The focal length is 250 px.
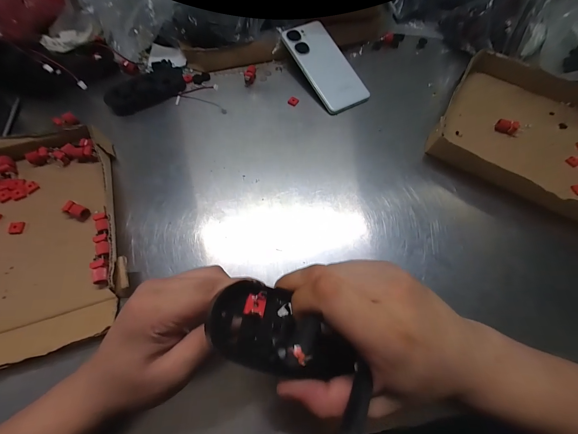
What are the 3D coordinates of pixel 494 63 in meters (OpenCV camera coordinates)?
(0.334, -0.250, 0.413)

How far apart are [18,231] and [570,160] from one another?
0.709 meters

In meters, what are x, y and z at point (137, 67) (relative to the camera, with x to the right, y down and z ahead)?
(-0.247, -0.244, 0.414)

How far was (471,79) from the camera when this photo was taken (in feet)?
1.389

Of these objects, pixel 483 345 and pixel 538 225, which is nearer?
pixel 483 345

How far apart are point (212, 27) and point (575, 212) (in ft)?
1.816

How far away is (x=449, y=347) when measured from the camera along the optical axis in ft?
0.501

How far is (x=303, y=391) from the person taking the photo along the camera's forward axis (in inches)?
6.02

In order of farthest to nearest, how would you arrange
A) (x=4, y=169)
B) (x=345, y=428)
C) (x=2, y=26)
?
(x=2, y=26)
(x=4, y=169)
(x=345, y=428)

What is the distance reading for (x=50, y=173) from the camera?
32.7 cm

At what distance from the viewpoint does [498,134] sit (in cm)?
37.4

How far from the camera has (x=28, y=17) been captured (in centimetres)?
39.5

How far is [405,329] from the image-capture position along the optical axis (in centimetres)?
13.7

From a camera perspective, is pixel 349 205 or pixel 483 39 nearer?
pixel 349 205

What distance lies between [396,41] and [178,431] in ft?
2.082

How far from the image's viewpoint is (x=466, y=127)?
14.76 inches

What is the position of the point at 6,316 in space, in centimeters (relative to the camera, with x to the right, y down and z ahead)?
(-27.7, 9.8, 24.8)

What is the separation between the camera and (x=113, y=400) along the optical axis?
0.166 metres

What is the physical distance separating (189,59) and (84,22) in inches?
8.11

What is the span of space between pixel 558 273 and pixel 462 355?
9.16 inches

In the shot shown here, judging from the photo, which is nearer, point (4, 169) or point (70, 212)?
point (70, 212)

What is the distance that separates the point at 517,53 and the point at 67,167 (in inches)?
27.78

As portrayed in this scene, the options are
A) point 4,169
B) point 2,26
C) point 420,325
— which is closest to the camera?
point 420,325
